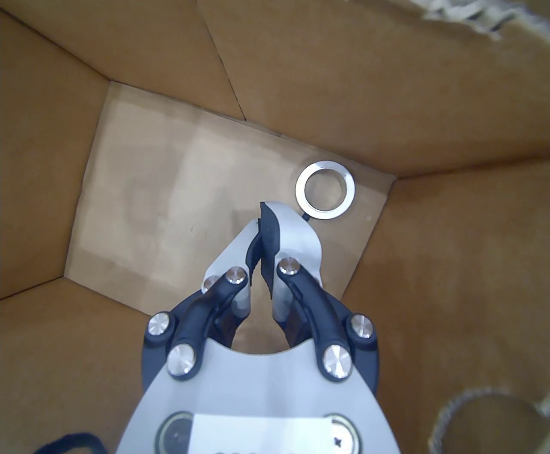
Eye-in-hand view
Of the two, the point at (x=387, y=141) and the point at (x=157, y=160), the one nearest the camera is the point at (x=387, y=141).
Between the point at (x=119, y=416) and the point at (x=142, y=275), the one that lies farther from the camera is the point at (x=142, y=275).
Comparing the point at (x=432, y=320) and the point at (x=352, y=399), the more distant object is the point at (x=432, y=320).
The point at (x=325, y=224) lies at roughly 188 mm from the camera.
